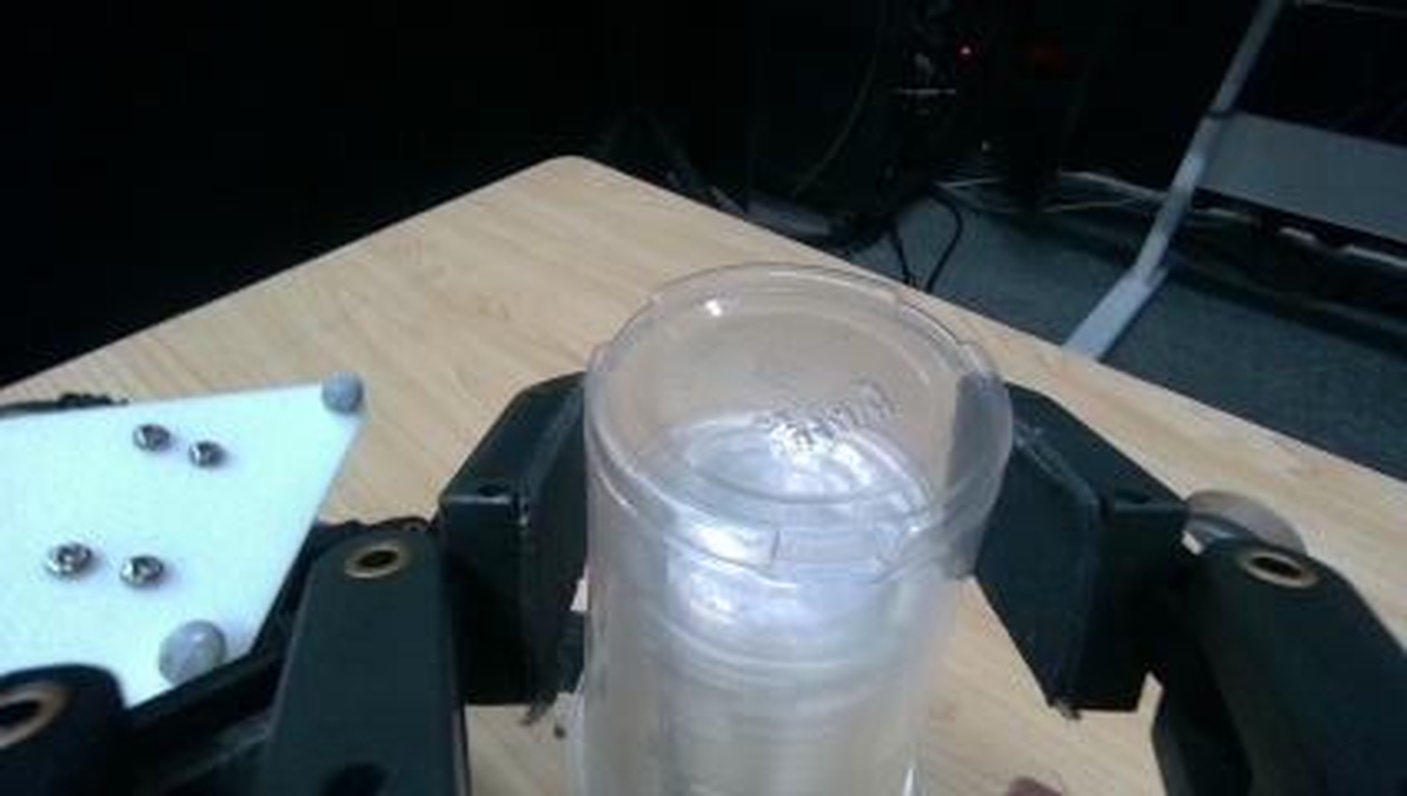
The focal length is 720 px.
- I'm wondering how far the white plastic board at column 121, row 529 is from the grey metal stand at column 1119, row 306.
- 1.688 metres
